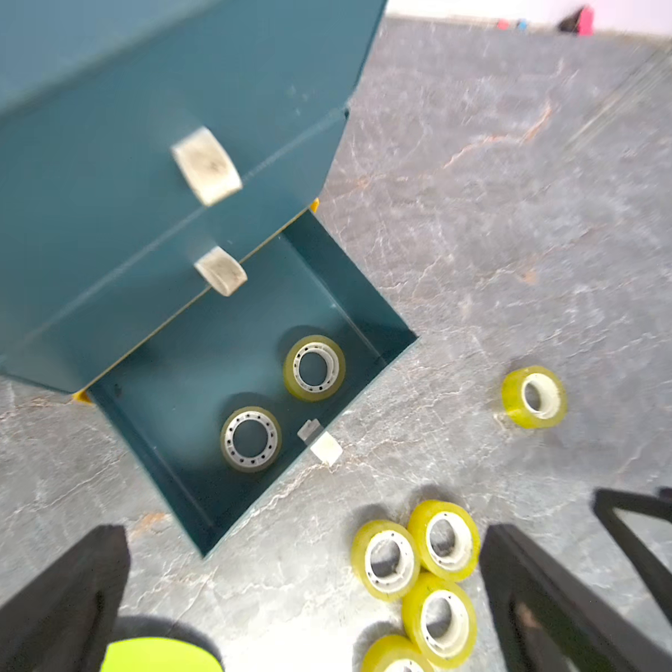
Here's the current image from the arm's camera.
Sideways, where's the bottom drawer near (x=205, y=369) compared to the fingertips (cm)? left by 7.0 cm
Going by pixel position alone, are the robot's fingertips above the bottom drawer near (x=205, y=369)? no
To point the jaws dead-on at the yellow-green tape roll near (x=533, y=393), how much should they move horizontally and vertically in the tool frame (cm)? right by 20.5 cm, down by 10.5 cm
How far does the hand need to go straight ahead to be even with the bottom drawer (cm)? 18.2 cm
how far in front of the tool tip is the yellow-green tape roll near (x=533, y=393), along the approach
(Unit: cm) 20.7 cm
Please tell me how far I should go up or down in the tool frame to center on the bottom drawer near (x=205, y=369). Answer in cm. down by 6.7 cm
